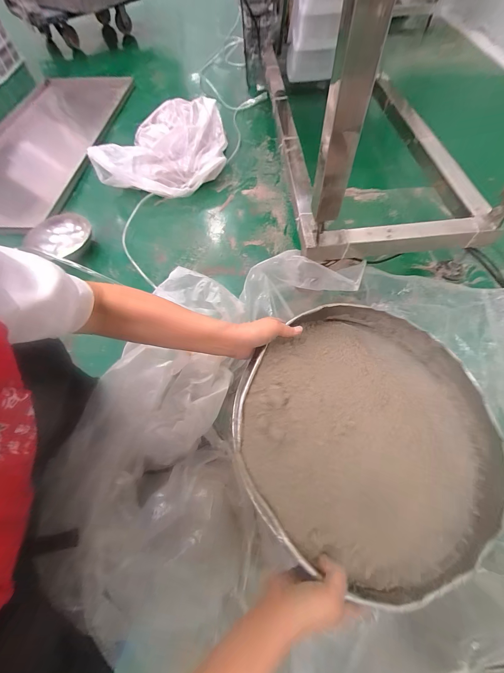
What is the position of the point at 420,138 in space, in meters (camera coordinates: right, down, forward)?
(0.513, -0.601, 0.816)

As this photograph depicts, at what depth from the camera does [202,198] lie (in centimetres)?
99.9

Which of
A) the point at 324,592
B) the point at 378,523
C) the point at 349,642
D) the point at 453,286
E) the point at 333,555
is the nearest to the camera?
the point at 324,592

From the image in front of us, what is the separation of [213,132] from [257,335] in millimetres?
1045

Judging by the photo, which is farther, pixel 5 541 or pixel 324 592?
pixel 324 592

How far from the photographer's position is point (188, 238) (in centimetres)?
89.3

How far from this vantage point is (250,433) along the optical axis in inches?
14.43

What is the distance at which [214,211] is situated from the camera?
958 millimetres

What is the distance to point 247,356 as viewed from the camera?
42.0cm

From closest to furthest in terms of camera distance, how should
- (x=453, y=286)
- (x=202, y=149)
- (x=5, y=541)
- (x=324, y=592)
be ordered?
(x=5, y=541) → (x=324, y=592) → (x=453, y=286) → (x=202, y=149)

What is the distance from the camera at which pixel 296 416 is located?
1.281 ft

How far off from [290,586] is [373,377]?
315mm

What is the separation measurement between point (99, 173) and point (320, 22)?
1051 millimetres

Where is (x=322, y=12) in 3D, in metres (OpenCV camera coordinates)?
(0.269, -1.229, 1.019)

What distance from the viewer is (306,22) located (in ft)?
3.599

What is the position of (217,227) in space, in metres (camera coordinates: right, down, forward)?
(-0.116, -0.371, 0.910)

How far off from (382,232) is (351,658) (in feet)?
2.557

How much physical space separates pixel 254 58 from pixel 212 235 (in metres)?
1.418

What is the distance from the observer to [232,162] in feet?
3.492

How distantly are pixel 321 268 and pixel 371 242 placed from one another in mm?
126

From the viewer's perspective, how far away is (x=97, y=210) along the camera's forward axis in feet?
3.428

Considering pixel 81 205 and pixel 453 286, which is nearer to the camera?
pixel 453 286
